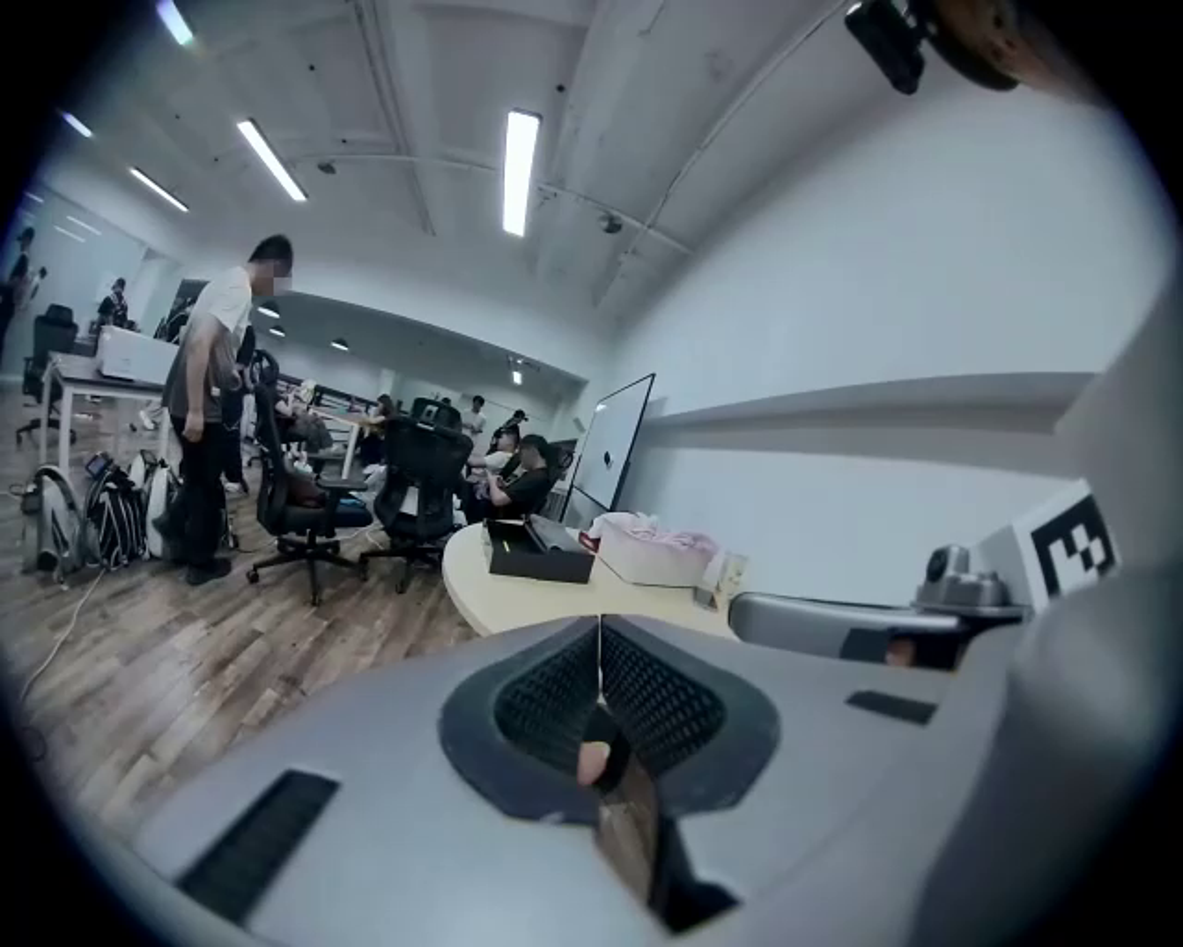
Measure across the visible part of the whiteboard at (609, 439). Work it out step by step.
Actual size ≈ 87.8 cm
Edge pixels: (591, 500), (626, 387)
Size in pixels = √((626 − 591)² + (500 − 387)²) = 118 px
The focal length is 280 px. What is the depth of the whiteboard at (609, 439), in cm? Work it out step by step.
Depth = focal length × actual size ÷ size in pixels = 280 × 87.8 ÷ 118 = 208.3 cm
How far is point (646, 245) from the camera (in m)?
2.035
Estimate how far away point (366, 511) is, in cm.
126.3
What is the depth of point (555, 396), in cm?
539.3
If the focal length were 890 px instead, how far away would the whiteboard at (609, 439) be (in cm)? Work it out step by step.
Depth = focal length × actual size ÷ size in pixels = 890 × 87.8 ÷ 118 = 662.2 cm
